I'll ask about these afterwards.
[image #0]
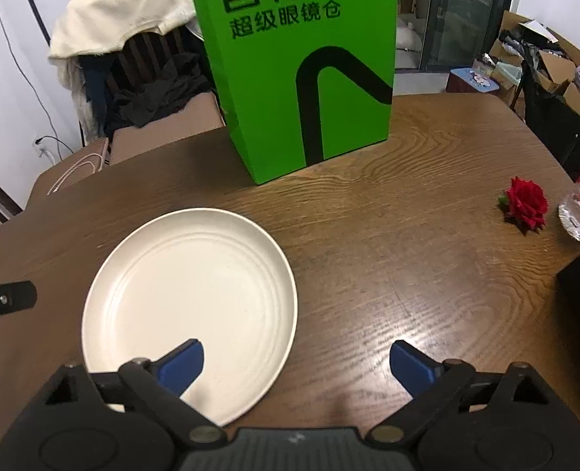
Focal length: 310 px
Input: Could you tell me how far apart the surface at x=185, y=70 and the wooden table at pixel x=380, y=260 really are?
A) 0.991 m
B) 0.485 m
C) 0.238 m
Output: A
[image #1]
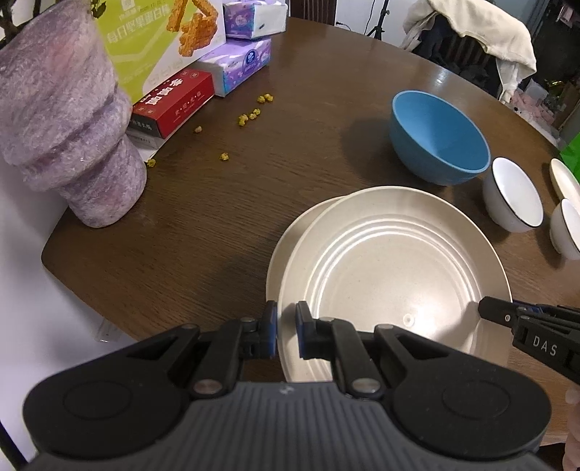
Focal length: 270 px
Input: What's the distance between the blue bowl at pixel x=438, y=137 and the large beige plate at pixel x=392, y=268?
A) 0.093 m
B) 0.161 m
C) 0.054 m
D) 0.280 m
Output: D
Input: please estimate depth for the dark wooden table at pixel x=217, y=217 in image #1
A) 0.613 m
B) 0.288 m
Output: B
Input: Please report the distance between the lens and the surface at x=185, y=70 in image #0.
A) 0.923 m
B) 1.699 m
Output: A
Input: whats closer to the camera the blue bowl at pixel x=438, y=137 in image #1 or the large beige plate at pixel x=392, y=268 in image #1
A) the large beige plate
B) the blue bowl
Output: A
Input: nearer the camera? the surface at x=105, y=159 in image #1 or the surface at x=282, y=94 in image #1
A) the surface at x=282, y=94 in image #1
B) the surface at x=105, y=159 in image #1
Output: B
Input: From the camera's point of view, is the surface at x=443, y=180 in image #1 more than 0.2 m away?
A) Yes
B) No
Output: A
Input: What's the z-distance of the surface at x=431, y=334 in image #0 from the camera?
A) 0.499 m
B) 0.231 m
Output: B
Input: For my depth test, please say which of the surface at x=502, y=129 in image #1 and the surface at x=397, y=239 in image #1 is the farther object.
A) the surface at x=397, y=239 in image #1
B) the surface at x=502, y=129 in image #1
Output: B
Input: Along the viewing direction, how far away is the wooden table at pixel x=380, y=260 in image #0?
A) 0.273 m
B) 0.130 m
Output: A
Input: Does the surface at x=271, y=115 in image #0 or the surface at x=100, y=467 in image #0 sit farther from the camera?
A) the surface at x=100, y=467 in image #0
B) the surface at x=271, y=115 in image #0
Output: B
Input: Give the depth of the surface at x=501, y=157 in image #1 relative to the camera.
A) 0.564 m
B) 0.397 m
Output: B
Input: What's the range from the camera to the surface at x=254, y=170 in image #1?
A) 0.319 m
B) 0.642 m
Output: A
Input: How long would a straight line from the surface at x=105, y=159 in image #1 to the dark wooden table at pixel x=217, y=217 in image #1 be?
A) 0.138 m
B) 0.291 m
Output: A
